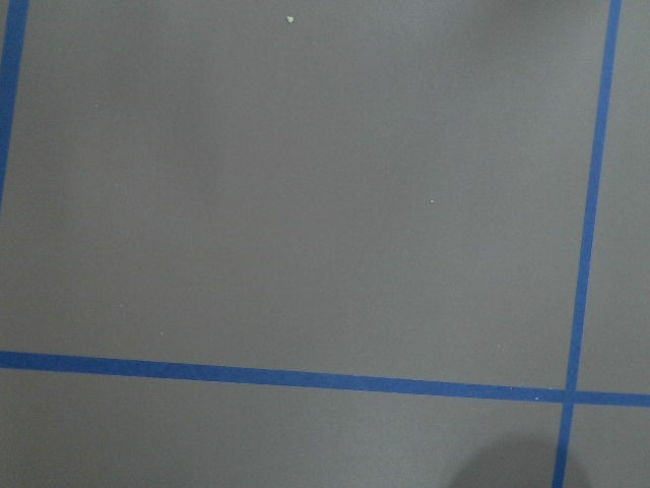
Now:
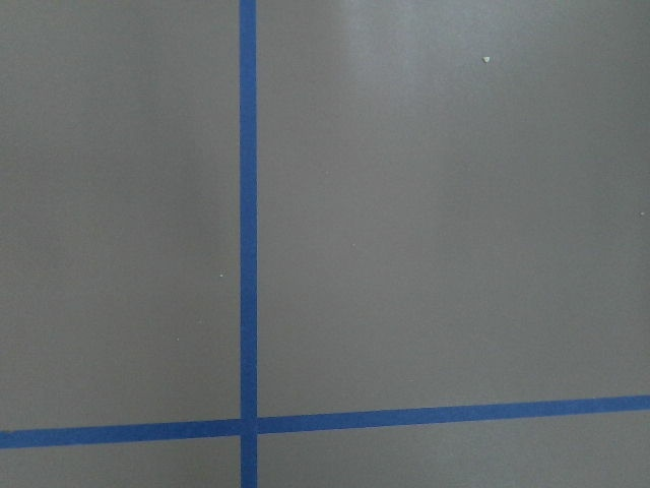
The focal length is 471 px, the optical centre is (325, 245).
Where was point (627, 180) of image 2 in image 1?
[422, 166]
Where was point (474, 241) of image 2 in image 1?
[254, 202]
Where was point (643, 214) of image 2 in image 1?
[434, 201]
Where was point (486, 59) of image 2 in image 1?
[290, 19]
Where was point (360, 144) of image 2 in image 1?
[141, 84]
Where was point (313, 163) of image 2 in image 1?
[86, 95]
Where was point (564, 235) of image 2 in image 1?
[349, 210]
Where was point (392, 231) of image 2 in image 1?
[166, 179]
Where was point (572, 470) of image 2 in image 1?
[327, 443]
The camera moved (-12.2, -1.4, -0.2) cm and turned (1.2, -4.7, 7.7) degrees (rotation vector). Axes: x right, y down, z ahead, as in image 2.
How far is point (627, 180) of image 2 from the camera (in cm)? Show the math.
Same point in image 1: (422, 166)
Lens distortion: small
With the camera's turn undone = (422, 166) rotated by (-1.2, 4.7, -7.7) degrees = (451, 160)
Disparity in x = 451 - 627 = -176 px
Pixels from centre = 451 - 325 = 126 px
Depth = (focal length * move right - pixels from centre * move ahead) / disparity = (471 * (-12.2) - 126 * (-0.2)) / (-176) = (-5746.2 - (-25.2)) / (-176) = -5721 / (-176) = 32.5 cm
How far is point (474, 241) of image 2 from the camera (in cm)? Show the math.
Same point in image 1: (254, 202)
Lens distortion: small
With the camera's turn undone = (254, 202) rotated by (-1.2, 4.7, -7.7) degrees = (289, 219)
Disparity in x = 289 - 474 = -185 px
Pixels from centre = 289 - 325 = -36 px
Depth = (focal length * move right - pixels from centre * move ahead) / disparity = (471 * (-12.2) - (-36) * (-0.2)) / (-185) = (-5746.2 - 7.2) / (-185) = -5753.4 / (-185) = 31.1 cm
